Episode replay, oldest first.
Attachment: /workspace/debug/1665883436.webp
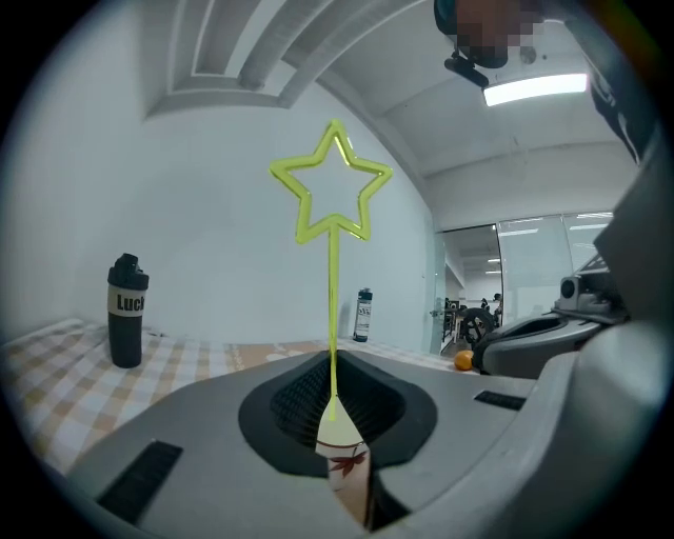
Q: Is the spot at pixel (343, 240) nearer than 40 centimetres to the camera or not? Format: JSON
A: {"value": false}
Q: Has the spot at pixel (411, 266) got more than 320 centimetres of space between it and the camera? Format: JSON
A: {"value": false}
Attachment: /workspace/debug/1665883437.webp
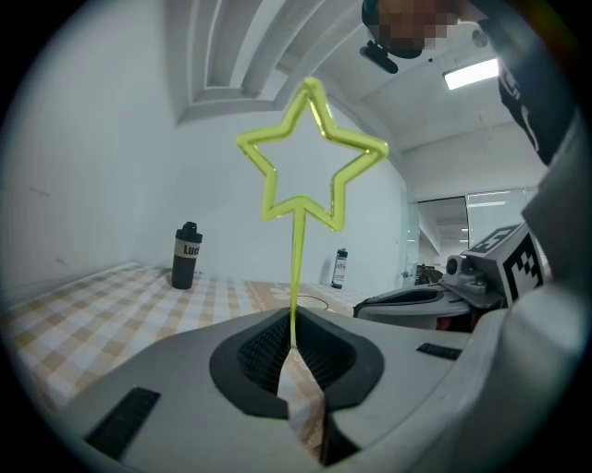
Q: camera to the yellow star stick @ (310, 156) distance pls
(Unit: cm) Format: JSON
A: {"value_cm": 87.6}
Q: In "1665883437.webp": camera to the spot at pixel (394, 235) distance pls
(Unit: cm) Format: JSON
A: {"value_cm": 155.9}
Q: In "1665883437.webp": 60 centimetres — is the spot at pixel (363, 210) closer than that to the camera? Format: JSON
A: {"value": false}
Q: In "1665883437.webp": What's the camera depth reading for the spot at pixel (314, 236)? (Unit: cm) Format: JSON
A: {"value_cm": 88.2}
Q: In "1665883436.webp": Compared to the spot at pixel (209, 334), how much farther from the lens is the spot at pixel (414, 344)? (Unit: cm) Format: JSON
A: {"value_cm": 106.0}
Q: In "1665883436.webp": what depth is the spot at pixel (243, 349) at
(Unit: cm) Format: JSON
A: {"value_cm": 42.4}
